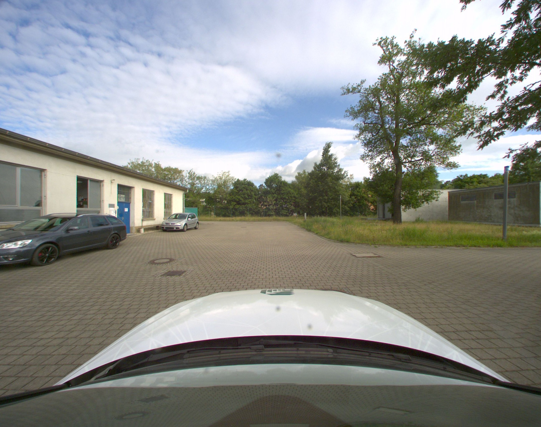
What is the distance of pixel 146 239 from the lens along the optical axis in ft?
36.2

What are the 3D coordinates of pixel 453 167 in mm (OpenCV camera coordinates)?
(16171, -4024, 18244)

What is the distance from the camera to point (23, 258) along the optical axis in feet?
17.9

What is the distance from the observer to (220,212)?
49316mm

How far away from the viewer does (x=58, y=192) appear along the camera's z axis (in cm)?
901

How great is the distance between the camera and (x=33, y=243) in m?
5.64

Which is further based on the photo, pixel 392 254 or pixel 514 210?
pixel 514 210

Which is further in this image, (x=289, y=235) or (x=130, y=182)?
(x=130, y=182)

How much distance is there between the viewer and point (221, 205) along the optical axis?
4874 centimetres

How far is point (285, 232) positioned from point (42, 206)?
39.3 ft

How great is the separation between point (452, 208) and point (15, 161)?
120ft

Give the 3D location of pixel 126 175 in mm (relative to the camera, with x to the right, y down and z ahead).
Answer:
(-9687, -2391, 13231)

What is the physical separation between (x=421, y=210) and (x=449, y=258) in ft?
83.7

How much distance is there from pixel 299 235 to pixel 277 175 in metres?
40.2

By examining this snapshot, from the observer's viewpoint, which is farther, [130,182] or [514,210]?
[514,210]

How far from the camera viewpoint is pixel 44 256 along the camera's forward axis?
586cm

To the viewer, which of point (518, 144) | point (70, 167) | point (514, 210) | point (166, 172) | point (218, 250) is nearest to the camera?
point (518, 144)

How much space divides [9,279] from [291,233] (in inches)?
450

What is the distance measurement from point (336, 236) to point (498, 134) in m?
7.41

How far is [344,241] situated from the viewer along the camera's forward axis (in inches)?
382

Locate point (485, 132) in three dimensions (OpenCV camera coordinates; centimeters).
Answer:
(381, -141, 365)

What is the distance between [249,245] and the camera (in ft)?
31.2

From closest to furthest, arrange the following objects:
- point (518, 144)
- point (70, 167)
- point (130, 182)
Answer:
point (518, 144) < point (70, 167) < point (130, 182)
